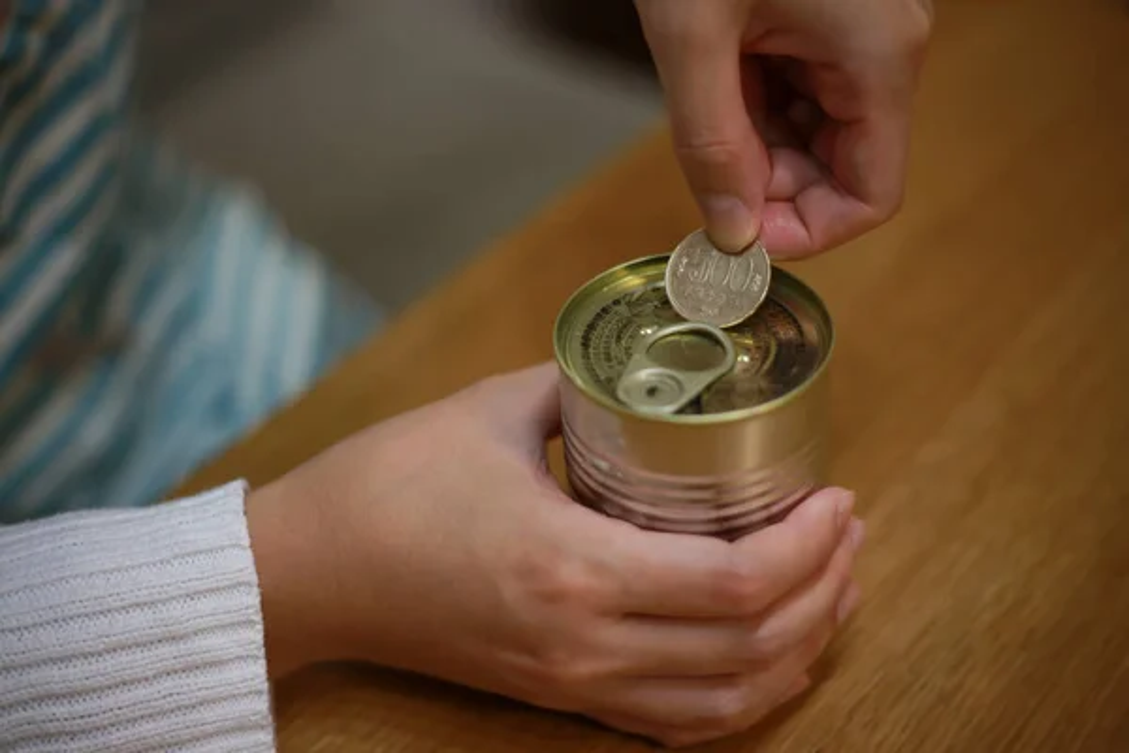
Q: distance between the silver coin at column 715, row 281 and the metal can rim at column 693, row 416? approximately 73 mm
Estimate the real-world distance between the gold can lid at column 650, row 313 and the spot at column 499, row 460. approximately 58 mm
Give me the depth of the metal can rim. approximately 490 mm
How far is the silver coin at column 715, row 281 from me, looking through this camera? approximately 553 mm
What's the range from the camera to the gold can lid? approximately 543 mm
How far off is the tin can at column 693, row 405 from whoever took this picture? approximately 510 mm
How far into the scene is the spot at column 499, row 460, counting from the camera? approximately 557 mm
